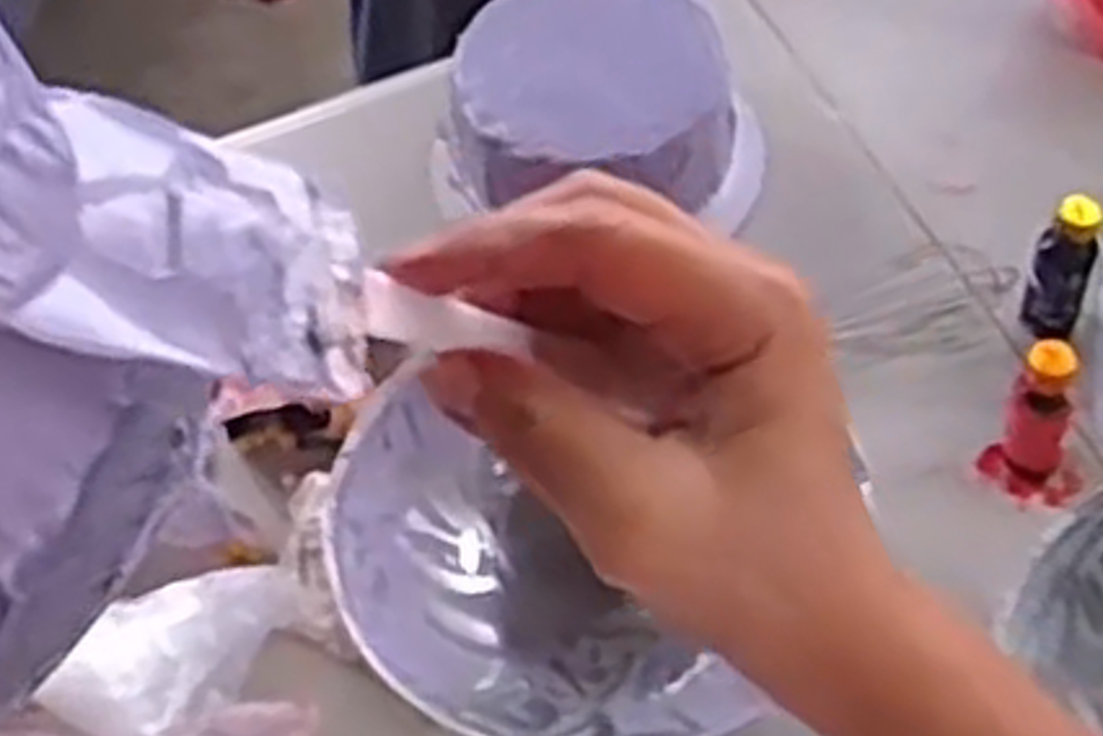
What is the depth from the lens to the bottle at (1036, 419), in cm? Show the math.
Edges: (1060, 339), (1029, 479)
Physical size across the view ~ 7.1 cm
Apparent size = sqrt((1060 - 1029)**2 + (479 - 339)**2) = 143 px
Focal length ~ 1730 px
Depth = focal length * physical size / apparent size = 1730 * 7.1 / 143 = 85.9 cm
